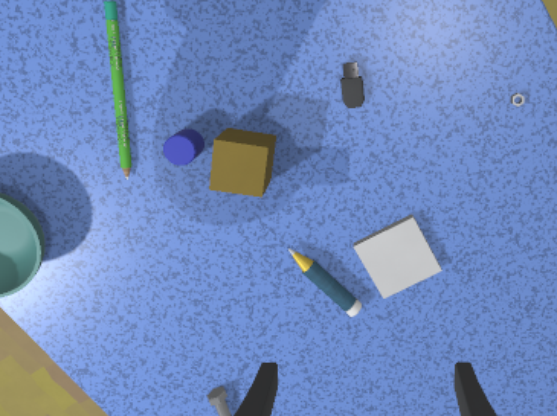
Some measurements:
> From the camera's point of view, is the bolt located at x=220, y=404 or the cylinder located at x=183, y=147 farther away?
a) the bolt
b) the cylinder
a
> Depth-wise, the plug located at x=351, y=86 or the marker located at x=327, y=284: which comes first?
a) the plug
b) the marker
a
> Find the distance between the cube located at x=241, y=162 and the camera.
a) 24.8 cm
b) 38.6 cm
b
